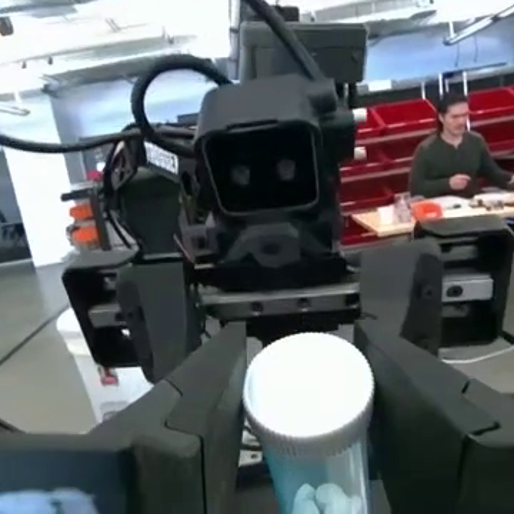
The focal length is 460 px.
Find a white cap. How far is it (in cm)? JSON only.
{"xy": [310, 384], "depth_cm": 9.2}
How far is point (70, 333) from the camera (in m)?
2.348
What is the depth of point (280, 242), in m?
0.188
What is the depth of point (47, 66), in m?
4.979
